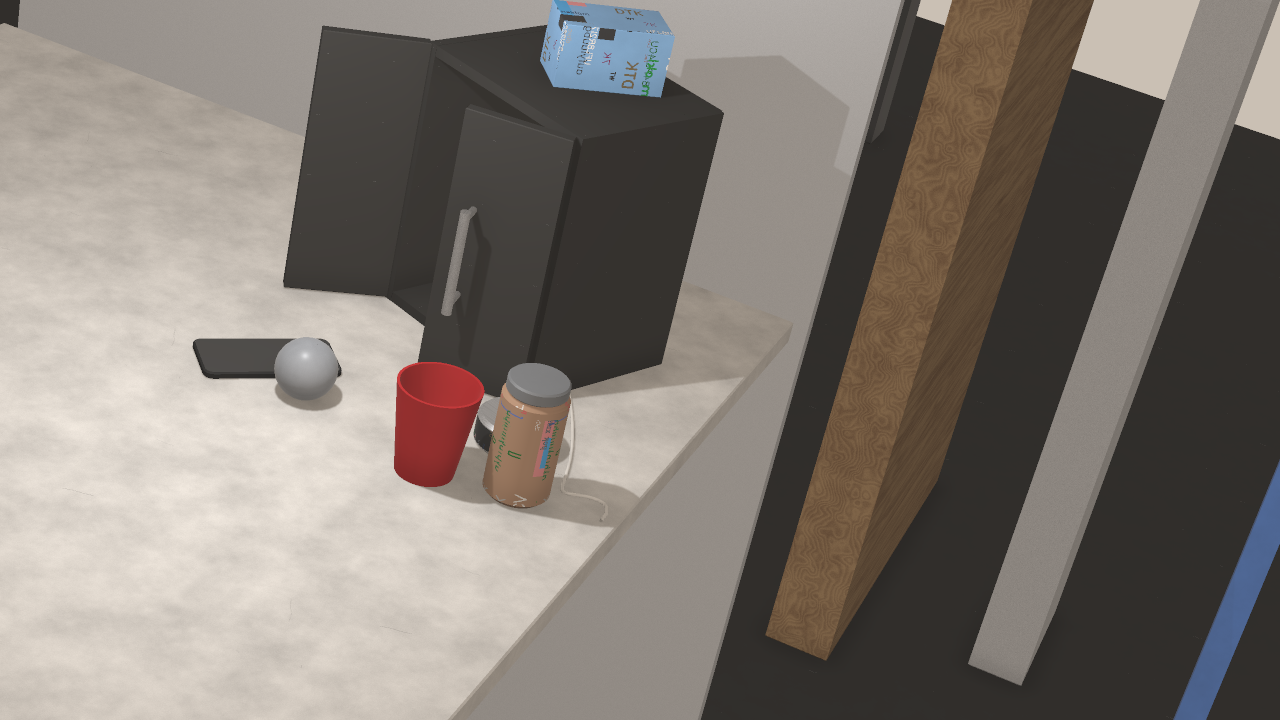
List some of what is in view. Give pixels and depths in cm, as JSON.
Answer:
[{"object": "jar", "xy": [527, 435], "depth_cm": 226.1}, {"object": "cup", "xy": [433, 421], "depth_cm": 225.8}]

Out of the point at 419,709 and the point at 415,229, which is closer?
the point at 419,709

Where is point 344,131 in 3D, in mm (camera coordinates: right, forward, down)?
(-327, 2516, -253)

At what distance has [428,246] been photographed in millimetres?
2630

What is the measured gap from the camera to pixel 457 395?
2329 millimetres

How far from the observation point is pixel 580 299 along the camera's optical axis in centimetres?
247.2

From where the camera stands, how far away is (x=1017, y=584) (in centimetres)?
381.6

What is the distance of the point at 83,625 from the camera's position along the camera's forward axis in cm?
200.0

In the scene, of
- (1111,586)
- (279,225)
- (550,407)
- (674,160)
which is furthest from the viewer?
(1111,586)

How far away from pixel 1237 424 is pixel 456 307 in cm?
289.9

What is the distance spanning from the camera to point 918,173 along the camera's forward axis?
343.1 centimetres

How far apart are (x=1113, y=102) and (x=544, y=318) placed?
14.479ft

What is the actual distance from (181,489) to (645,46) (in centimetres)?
68.9

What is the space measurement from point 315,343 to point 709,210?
2.142 ft

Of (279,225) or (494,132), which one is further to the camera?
(279,225)

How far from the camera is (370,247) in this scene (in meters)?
2.596

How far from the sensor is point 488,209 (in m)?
2.393

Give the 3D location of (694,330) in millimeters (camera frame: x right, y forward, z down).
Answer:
(65, 2728, -35)
